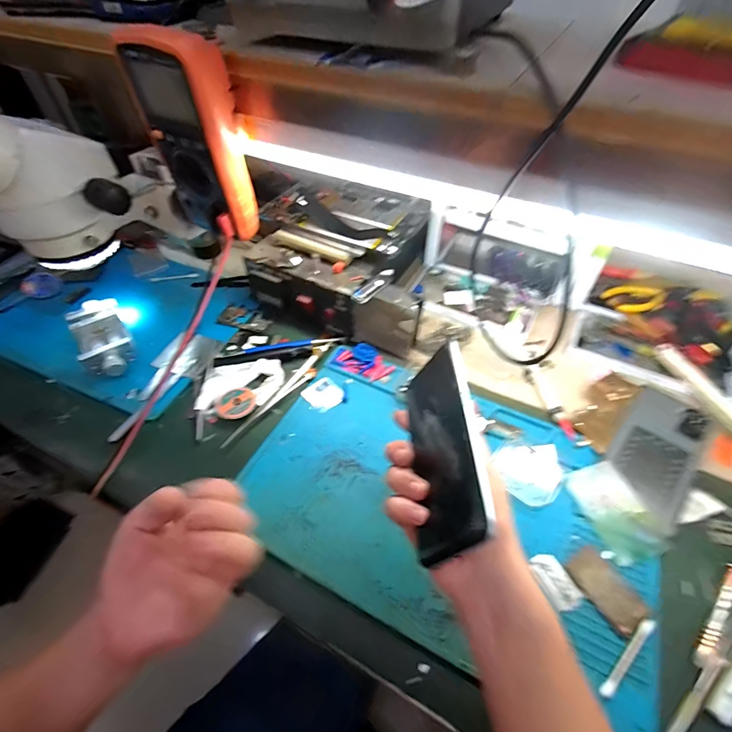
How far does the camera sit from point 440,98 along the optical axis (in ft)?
0.845

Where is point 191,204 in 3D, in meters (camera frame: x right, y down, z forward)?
(-0.197, -0.182, 0.425)

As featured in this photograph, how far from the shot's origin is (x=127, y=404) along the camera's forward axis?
44.8cm

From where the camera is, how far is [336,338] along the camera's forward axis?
0.501 metres

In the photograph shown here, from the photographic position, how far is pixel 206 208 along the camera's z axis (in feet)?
1.365

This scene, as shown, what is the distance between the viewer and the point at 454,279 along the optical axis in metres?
0.594

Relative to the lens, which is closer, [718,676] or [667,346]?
[718,676]

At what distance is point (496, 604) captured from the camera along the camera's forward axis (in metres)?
0.233

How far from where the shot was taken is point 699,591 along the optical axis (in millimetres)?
321

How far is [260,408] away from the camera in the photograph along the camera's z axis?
439 millimetres

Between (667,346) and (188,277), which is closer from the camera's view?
(667,346)

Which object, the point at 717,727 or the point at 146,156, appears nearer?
the point at 717,727

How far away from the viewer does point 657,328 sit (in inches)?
19.88

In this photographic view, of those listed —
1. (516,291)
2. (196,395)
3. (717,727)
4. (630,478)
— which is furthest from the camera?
(516,291)

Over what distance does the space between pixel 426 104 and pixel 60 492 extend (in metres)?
1.431

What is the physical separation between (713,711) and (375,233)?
52.5 cm

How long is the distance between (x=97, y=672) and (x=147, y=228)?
2.146 ft

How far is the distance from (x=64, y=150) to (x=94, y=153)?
0.109 ft

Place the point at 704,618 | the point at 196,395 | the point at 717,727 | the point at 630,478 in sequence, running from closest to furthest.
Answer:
1. the point at 717,727
2. the point at 704,618
3. the point at 630,478
4. the point at 196,395

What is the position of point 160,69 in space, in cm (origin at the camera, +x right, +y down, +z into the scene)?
(-16.8, -24.4, 30.8)

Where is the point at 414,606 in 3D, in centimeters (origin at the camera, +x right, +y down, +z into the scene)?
(4.0, 19.9, 31.7)

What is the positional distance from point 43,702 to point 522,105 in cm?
52.4

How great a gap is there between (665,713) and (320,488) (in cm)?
30.7
